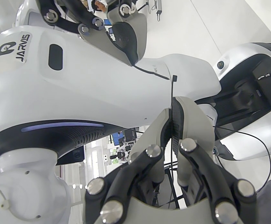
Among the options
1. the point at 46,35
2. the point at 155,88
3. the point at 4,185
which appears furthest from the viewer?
the point at 155,88

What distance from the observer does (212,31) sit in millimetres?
1301

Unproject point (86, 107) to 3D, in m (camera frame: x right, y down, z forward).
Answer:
(-0.094, -0.010, 0.321)

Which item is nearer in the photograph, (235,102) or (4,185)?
(4,185)

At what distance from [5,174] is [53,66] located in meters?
0.194

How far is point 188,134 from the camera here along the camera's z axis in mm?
92

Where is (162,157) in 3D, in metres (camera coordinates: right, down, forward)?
(0.015, 0.026, 0.086)

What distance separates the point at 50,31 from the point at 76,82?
131 millimetres

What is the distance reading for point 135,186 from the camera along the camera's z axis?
0.074 m

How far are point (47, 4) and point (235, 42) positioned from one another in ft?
4.451

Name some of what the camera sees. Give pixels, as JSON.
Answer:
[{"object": "zip tie", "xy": [172, 86]}]

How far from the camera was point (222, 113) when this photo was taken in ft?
2.686

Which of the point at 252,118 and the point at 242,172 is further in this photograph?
the point at 242,172

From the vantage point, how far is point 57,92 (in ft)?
0.959

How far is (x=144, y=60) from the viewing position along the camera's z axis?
437 mm

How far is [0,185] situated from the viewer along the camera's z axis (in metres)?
0.248

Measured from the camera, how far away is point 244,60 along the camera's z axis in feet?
2.253

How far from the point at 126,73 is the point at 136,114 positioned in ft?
0.335
